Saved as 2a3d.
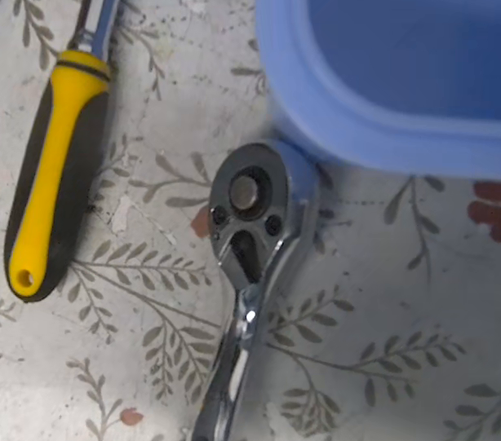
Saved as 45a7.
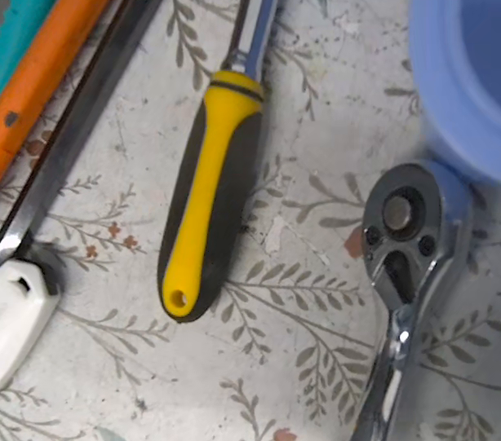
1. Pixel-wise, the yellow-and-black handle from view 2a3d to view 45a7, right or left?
right
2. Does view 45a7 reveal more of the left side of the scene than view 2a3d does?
yes
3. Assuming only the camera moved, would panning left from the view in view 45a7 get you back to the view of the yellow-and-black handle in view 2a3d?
no
